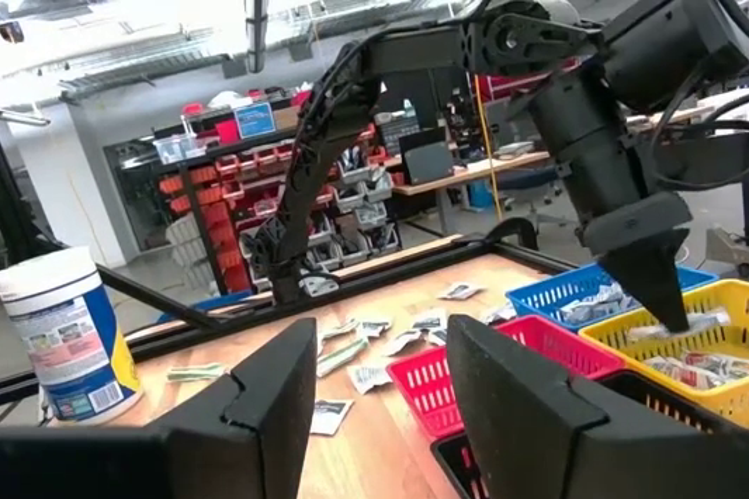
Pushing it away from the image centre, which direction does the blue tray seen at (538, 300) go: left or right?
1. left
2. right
2. right
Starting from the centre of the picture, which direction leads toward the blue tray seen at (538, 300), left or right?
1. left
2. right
2. right
